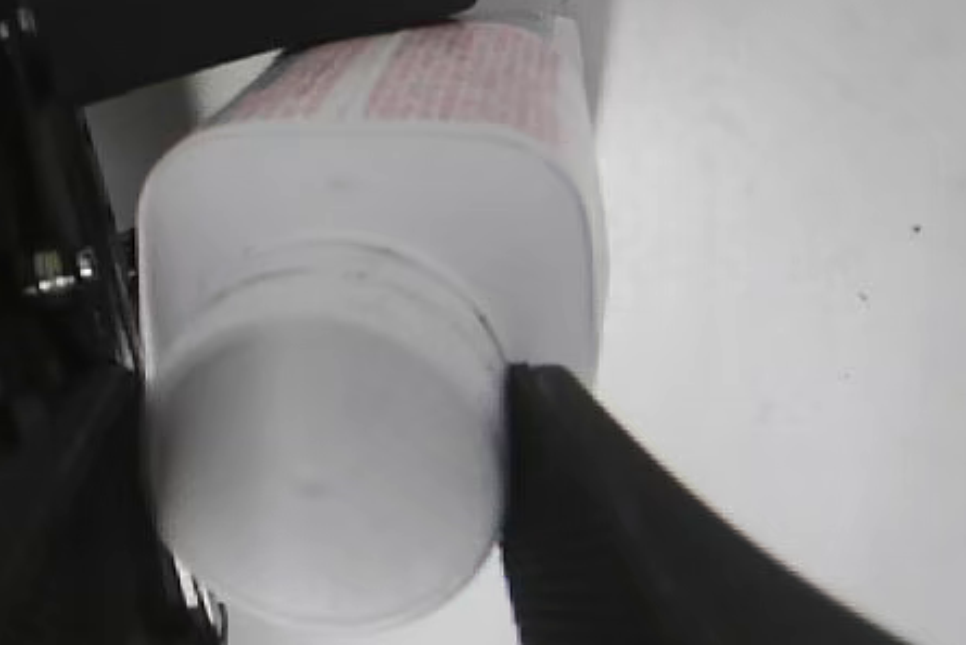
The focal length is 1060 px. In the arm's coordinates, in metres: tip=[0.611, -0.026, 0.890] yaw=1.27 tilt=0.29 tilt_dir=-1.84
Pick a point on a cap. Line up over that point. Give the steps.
Cap: pixel (324, 470)
Going straight down, the gripper lands at: (329, 446)
Gap right in the picture ≈ 0.003 m
Gap up in the picture ≈ 0.007 m, after correcting for the viewing angle (in raw pixels, the point is below the landing spot)
Picture right, in the arm's axes = (cos(yaw), sin(yaw)) = (cos(1.27), sin(1.27)) = (0.296, 0.955)
Picture up, in the arm's axes = (-sin(yaw), cos(yaw)) = (-0.955, 0.296)
Move = gap right * picture right + gap up * picture up = 0.003 * (0.296, 0.955) + 0.007 * (-0.955, 0.296) = (-0.006, 0.005) m
New position = tip + move = (0.611, -0.026) + (-0.006, 0.005) = (0.605, -0.021) m
Length of the move = sqrt((-0.006)^2 + 0.005^2) = 0.008 m
Lined up to begin with (within 0.02 m)? 0.008 < 0.02, so yes
